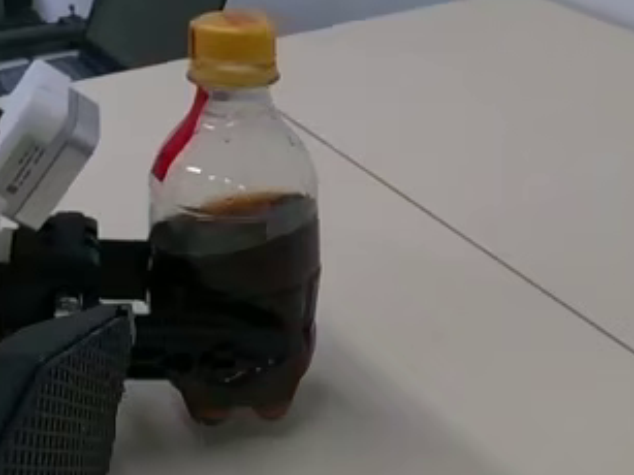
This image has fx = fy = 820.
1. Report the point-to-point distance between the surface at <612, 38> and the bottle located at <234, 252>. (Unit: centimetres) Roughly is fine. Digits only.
64
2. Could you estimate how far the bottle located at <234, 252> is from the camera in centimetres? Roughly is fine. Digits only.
28
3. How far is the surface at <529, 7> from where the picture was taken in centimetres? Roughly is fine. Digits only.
87
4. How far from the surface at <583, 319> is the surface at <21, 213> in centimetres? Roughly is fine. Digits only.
29
